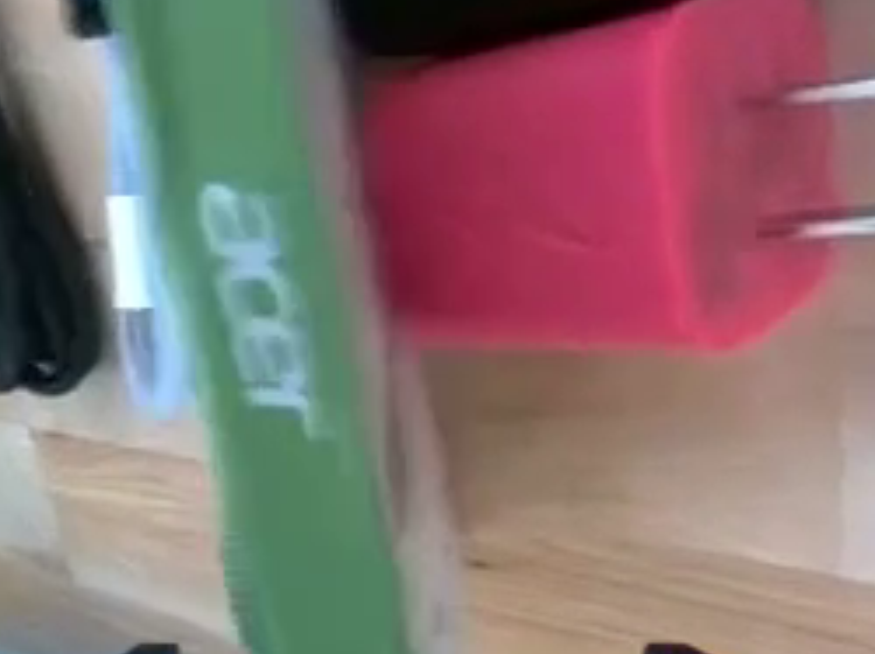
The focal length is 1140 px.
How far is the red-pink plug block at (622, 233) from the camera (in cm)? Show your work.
Real span ≈ 3.1 cm
Endpoints: (572, 34), (651, 346)
Apparent span = sqrt((651 - 572)^2 + (346 - 34)^2) = 322 px
Depth = focal length * real span / apparent span = 1140 * 3.1 / 322 = 11.0 cm
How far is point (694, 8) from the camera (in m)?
0.102
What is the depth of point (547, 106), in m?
0.109
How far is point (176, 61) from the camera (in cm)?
9.0
